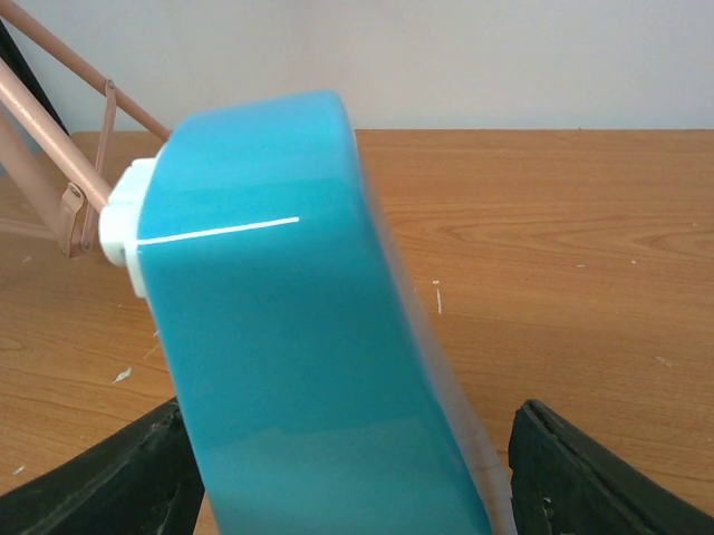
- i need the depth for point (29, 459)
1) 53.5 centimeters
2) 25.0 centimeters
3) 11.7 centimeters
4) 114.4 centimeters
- 2) 25.0 centimeters
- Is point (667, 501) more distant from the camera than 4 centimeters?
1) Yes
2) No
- 1) Yes
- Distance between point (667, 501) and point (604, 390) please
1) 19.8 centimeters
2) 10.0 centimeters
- 1) 19.8 centimeters
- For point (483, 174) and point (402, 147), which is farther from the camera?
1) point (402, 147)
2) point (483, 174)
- 1) point (402, 147)
